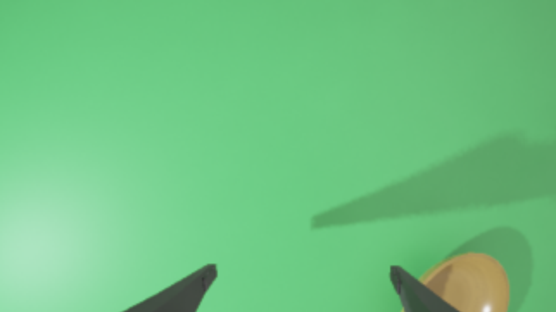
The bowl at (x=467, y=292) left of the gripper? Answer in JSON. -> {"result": false}
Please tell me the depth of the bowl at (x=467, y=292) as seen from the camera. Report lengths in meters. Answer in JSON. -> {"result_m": 0.241}
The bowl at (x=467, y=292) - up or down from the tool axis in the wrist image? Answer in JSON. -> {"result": "down"}
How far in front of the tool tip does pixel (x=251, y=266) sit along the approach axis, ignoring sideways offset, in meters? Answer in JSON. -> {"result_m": 0.046}
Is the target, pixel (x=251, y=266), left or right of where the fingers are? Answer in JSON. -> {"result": "left"}
